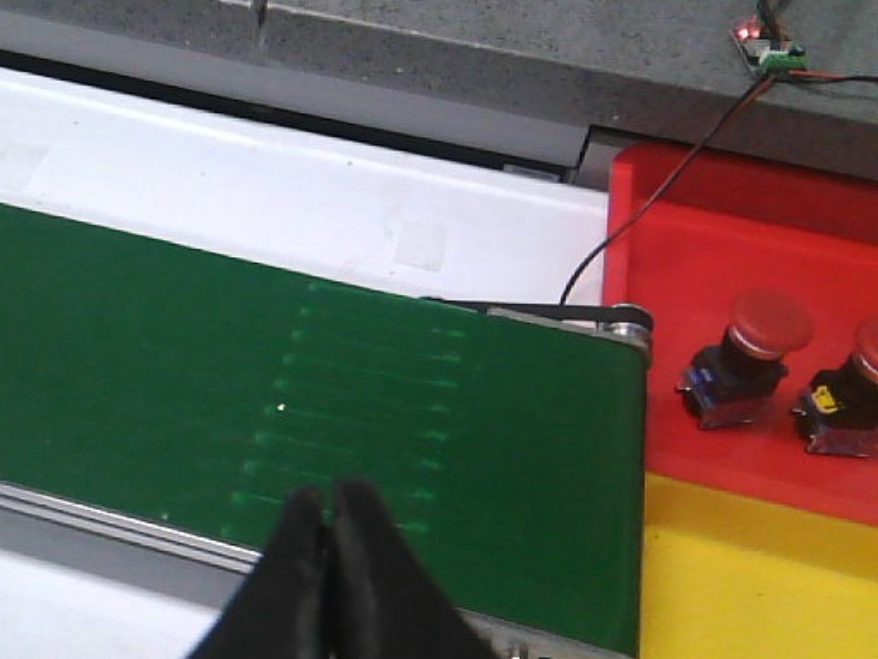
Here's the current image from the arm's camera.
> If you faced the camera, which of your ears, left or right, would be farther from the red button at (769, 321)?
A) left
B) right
B)
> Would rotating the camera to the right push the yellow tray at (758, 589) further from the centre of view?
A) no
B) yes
A)
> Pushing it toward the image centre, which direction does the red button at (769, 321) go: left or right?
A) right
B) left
B)
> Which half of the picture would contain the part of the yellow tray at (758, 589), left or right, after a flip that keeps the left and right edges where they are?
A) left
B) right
B)
